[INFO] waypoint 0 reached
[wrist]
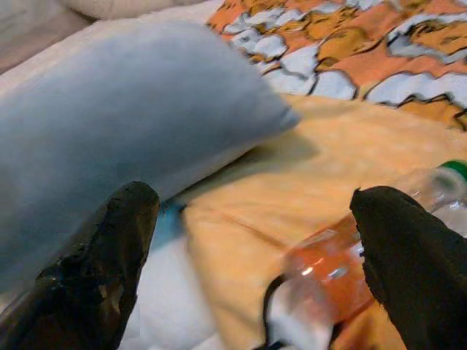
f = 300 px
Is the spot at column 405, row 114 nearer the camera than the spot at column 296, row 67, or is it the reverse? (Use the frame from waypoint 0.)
spot at column 405, row 114
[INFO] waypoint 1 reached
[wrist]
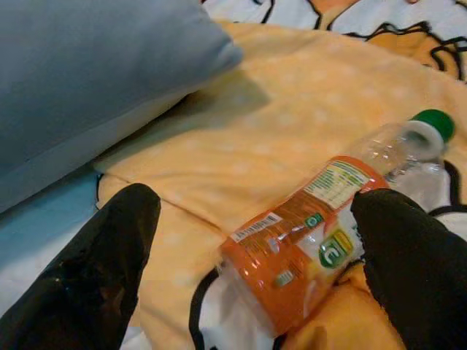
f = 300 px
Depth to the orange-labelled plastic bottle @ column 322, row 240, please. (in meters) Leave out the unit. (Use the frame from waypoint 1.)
0.143
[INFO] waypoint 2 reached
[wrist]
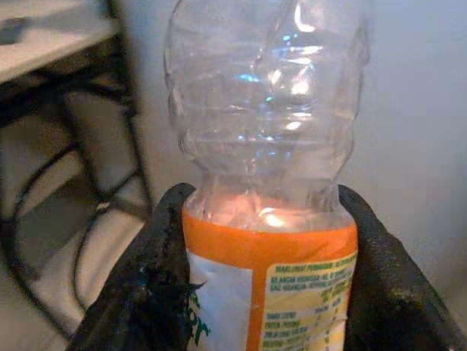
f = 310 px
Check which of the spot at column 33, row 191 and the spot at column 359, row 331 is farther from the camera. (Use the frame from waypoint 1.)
spot at column 33, row 191
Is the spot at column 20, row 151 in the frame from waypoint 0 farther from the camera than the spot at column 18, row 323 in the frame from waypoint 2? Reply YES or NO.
NO
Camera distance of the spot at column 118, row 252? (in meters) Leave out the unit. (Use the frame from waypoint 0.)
0.070
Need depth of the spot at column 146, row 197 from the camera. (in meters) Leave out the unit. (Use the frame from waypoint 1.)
0.094
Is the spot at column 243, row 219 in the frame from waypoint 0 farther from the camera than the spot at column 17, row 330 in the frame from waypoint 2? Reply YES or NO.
NO
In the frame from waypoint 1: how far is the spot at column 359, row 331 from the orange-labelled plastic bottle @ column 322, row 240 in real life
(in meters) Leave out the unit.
0.043
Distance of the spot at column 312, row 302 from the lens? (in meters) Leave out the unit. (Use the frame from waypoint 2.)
0.060
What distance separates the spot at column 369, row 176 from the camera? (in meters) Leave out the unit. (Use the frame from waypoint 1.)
0.161
